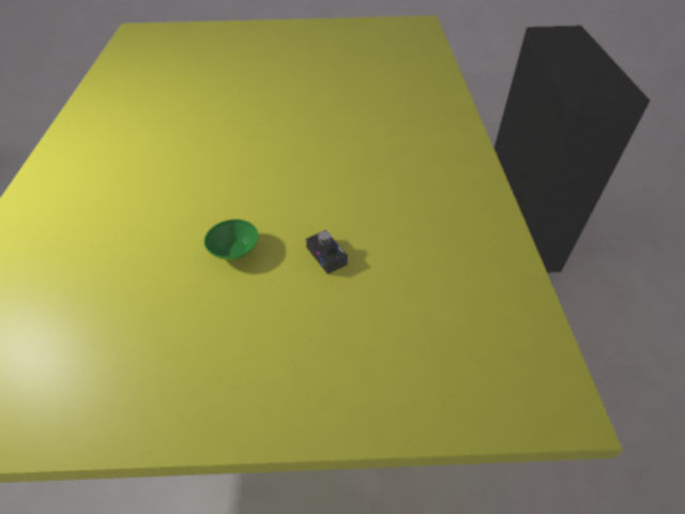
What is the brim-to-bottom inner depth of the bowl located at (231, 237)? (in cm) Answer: 2.9 cm.
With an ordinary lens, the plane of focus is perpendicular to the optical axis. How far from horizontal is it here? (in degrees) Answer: 42 deg.
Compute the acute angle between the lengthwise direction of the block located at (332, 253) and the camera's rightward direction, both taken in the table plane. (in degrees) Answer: 58 deg.
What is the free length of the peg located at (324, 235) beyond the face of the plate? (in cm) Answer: 1.4 cm.
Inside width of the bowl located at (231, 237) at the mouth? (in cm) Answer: 8.6 cm.
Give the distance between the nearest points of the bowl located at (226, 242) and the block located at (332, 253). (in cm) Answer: 7.9 cm.
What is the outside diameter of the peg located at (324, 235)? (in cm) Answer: 2.0 cm.
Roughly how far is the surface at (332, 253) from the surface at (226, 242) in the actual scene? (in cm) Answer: 18.9 cm.
